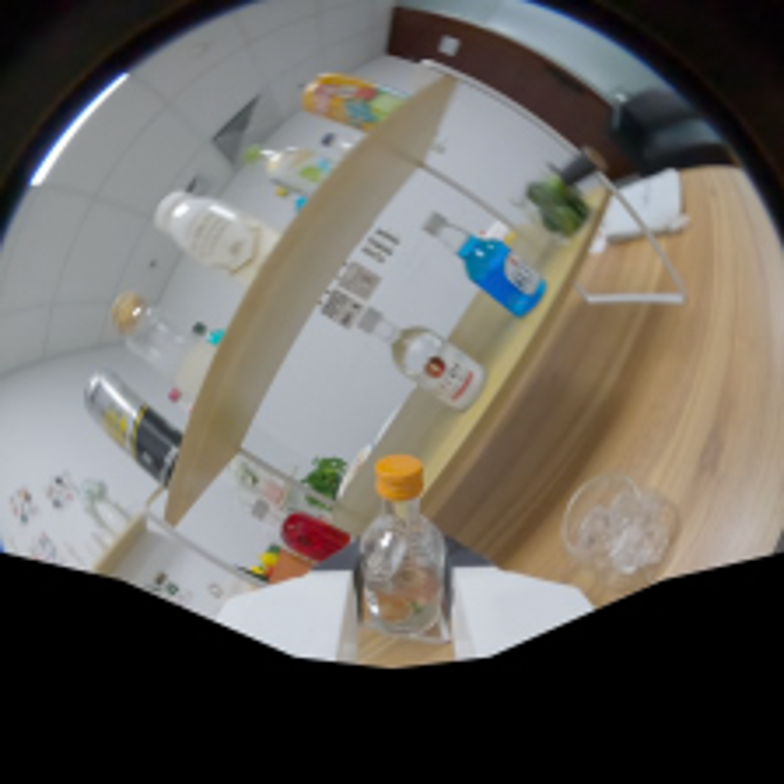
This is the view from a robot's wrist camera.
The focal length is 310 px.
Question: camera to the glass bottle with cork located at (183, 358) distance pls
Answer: The camera is 19.4 centimeters from the glass bottle with cork located at (183, 358).

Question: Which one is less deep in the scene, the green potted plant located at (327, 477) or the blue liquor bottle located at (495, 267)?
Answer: the blue liquor bottle

